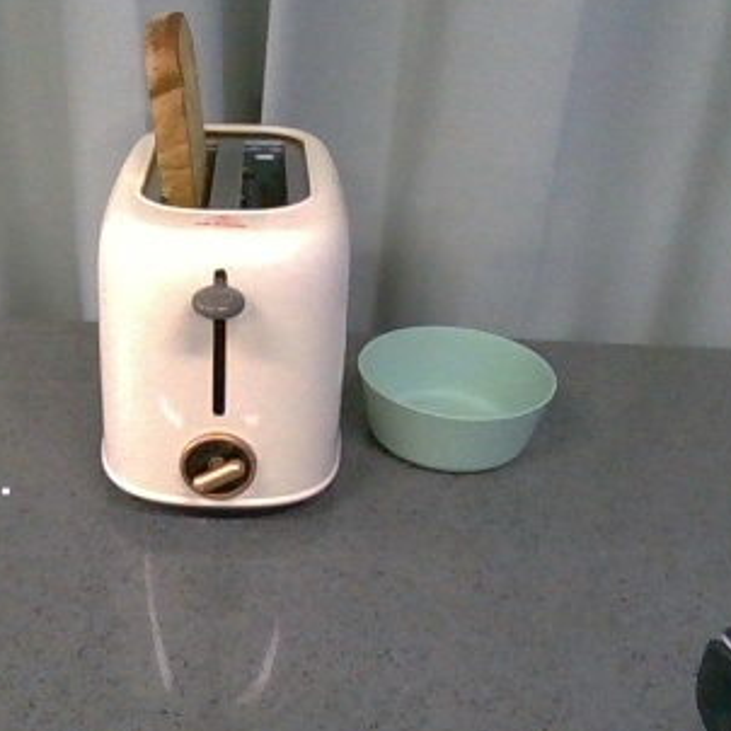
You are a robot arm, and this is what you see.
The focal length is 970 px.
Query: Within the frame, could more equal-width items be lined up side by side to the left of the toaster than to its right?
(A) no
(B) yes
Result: (A) no
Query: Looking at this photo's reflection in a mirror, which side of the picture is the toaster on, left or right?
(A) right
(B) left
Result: (A) right
